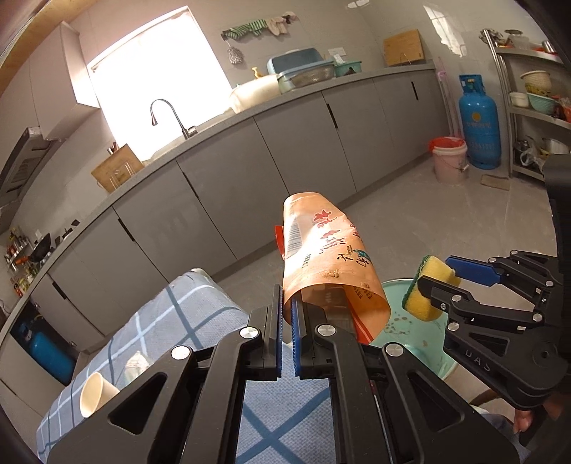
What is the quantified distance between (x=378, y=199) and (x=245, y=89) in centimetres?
99.2

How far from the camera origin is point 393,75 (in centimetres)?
105.5

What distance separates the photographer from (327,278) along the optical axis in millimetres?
104

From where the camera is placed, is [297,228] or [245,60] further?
[245,60]

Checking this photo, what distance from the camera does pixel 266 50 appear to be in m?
1.247

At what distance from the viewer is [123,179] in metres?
1.182

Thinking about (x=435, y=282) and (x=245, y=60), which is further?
(x=245, y=60)

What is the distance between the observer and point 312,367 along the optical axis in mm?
66

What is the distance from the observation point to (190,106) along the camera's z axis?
1.273 meters

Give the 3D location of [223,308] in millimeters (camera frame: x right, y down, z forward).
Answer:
(-94, 117, 326)

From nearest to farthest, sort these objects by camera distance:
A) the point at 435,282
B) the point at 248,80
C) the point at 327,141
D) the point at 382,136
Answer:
the point at 435,282 < the point at 327,141 < the point at 382,136 < the point at 248,80

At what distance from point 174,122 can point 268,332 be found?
5.379 feet

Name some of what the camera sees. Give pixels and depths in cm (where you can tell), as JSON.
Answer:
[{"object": "orange snack bag", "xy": [322, 257], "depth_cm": 13.0}, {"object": "paper cup", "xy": [93, 394]}]

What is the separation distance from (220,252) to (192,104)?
1066 millimetres

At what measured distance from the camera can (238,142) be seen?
0.983 m

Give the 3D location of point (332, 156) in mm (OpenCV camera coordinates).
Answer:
(277, -436, 1166)

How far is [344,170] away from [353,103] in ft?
1.368

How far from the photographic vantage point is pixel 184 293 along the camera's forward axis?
39.6cm
